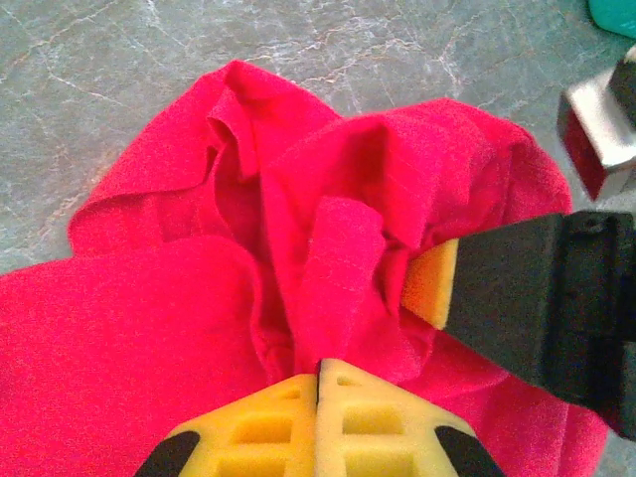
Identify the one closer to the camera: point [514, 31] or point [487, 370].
Point [487, 370].
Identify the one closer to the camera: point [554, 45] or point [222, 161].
Point [222, 161].
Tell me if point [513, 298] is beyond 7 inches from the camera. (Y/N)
N.
